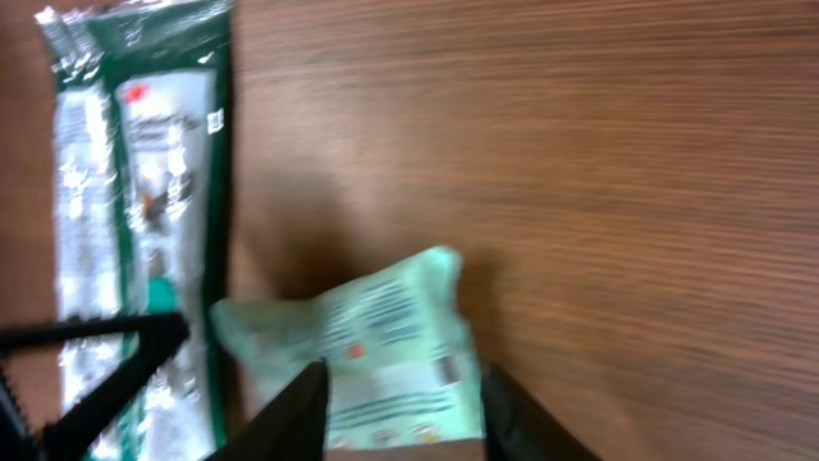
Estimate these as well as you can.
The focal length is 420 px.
Input: What distance is the pale green packet at pixel (381, 325) from the camera at?
A. 13 in
B. 9 in
C. 6 in
Output: C
Input: pointing line of jaws within 0.6 in of the pale green packet at pixel (381, 325)
A. No
B. Yes
Output: A
